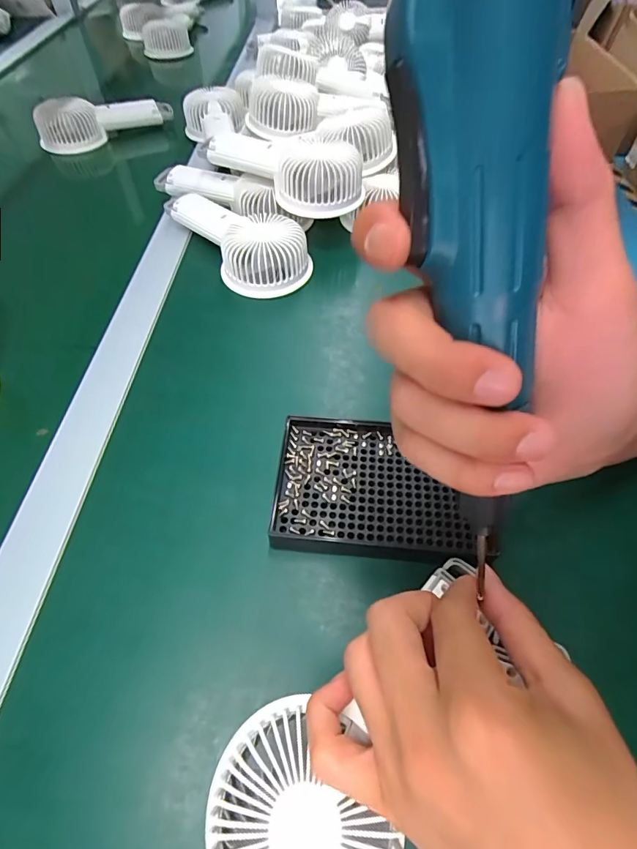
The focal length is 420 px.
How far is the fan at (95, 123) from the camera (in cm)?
59.6
